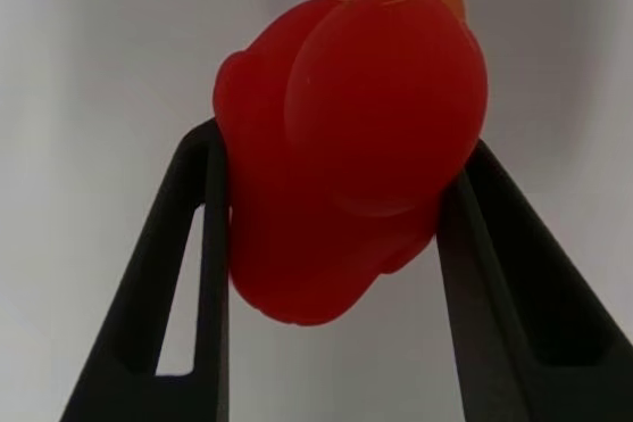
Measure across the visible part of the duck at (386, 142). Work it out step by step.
Real size ≈ 3.6 cm
Edge pixels: (229, 159), (479, 133)
Apparent size = √((479 − 229)² + (159 − 133)²) = 251 px
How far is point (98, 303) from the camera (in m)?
0.16
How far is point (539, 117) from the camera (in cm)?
15.4
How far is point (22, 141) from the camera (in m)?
0.16
